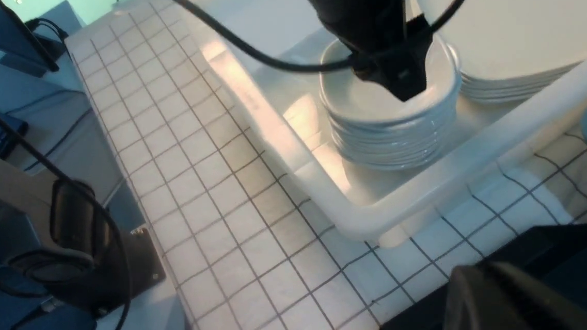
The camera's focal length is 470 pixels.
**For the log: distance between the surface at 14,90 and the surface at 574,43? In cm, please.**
approximately 99.0 cm

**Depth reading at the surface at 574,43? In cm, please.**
approximately 46.9 cm

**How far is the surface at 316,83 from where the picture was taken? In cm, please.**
approximately 61.1 cm

